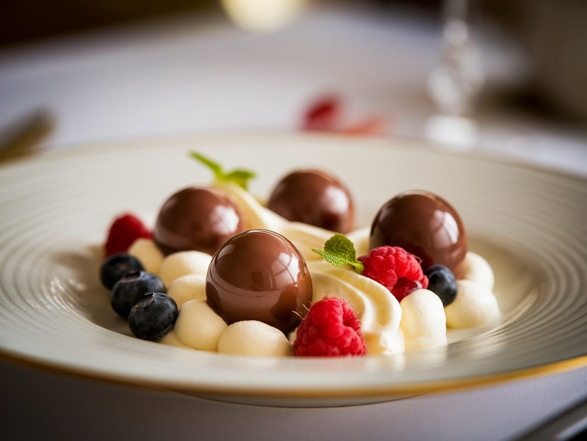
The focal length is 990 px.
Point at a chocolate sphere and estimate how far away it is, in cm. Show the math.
Position in the image: (259, 280)
Endpoints: (211, 264), (310, 298)
Apparent size = √((310 - 211)² + (298 - 264)²) = 105 px
Real size ≈ 2.9 cm
Depth = focal length × real size / apparent size = 990 × 2.9 / 105 = 27.3 cm
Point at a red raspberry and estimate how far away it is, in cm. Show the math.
Position in the image: (330, 331)
Endpoints: (296, 338), (360, 324)
Apparent size = √((360 - 296)² + (338 - 324)²) = 66 px
Real size ≈ 1.7 cm
Depth = focal length × real size / apparent size = 990 × 1.7 / 66 = 25.5 cm
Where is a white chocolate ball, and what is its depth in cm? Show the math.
Position in the image: (254, 340)
Endpoints: (220, 337), (290, 344)
Apparent size = √((290 - 220)² + (344 - 337)²) = 70 px
Real size ≈ 1.9 cm
Depth = focal length × real size / apparent size = 990 × 1.9 / 70 = 26.9 cm
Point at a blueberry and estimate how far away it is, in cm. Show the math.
Position in the image: (134, 290)
Endpoints: (110, 304), (157, 275)
Apparent size = √((157 - 110)² + (304 - 275)²) = 55 px
Real size ≈ 1.6 cm
Depth = focal length × real size / apparent size = 990 × 1.6 / 55 = 28.8 cm
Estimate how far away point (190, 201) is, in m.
0.315
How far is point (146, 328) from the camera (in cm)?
27.3
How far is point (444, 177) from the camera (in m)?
0.386
